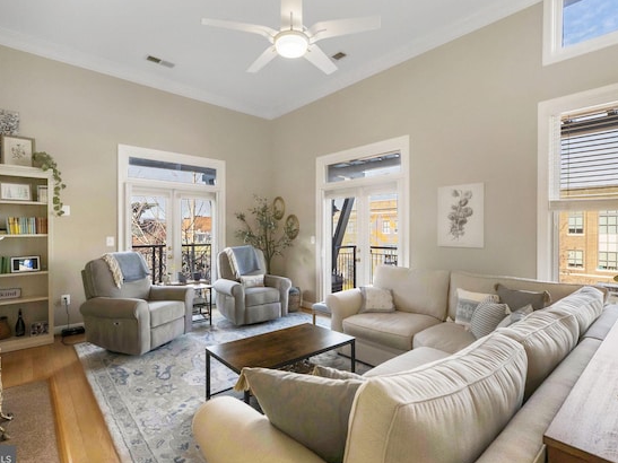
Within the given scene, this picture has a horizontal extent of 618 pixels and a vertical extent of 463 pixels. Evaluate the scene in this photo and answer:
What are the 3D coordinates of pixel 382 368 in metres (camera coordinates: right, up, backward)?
(0.46, -0.87, -2.06)

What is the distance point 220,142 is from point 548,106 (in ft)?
14.6

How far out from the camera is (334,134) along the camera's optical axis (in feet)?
16.5

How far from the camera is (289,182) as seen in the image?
5.83m

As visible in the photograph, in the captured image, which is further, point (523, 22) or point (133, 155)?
point (133, 155)

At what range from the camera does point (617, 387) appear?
1076 mm

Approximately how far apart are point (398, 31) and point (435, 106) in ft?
3.16

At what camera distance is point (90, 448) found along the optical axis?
1.91 meters

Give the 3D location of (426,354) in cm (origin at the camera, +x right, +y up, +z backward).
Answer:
(82, -86, -230)

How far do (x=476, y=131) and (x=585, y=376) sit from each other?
9.87 ft

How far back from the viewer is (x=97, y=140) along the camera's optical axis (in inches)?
165

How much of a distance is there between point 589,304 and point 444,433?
5.95ft

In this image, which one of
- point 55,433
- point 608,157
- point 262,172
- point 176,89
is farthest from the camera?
point 262,172

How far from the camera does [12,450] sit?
163cm

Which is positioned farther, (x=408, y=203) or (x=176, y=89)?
(x=176, y=89)

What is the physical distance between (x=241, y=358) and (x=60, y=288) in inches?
122

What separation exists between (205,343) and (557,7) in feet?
16.1

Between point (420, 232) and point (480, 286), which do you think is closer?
point (480, 286)

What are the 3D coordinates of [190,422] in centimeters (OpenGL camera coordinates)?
(-81, -130, -217)

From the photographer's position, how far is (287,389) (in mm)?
1003

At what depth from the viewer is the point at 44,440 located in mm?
1923

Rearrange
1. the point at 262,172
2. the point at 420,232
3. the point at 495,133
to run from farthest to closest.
the point at 262,172, the point at 420,232, the point at 495,133

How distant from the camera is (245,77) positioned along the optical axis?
15.5 ft
